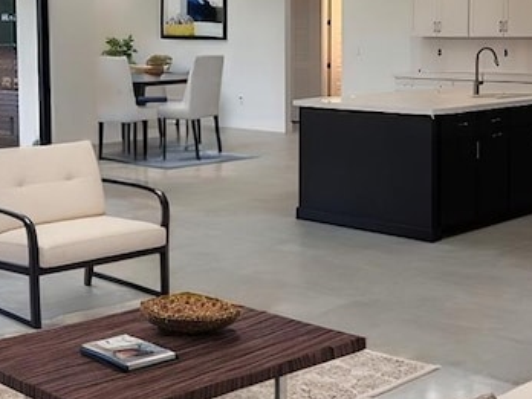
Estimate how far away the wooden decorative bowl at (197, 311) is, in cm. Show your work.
Endpoints: (142, 311), (241, 311)
True span ≈ 33.5 cm
Span in the image = 241 − 142 = 99 px
Focal length ≈ 1050 px
Distance from the camera = focal length × true span / span in the image = 1050 × 33.5 / 99 = 355.3 cm
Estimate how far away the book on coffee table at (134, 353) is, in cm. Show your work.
Endpoints: (81, 346), (176, 356)
True span ≈ 30.0 cm
Span in the image = √((176 − 81)² + (356 − 346)²) = 96 px
Distance from the camera = focal length × true span / span in the image = 1050 × 30.0 / 96 = 328.1 cm
